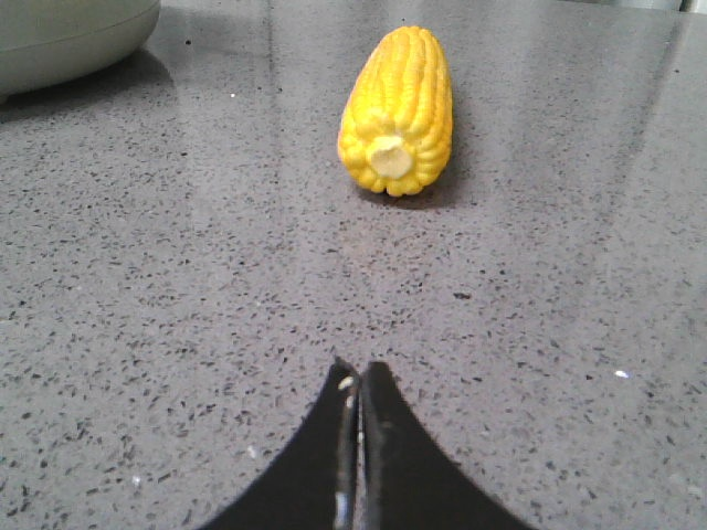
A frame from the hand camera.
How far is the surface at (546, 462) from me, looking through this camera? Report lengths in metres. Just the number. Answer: 0.148
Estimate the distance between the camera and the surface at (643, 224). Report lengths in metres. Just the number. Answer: 0.240
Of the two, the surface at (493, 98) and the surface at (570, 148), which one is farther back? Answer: surface at (493, 98)
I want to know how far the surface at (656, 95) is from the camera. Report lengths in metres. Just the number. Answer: 0.362
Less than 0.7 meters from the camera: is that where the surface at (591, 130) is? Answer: Yes.
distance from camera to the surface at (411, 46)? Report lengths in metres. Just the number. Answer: 0.284
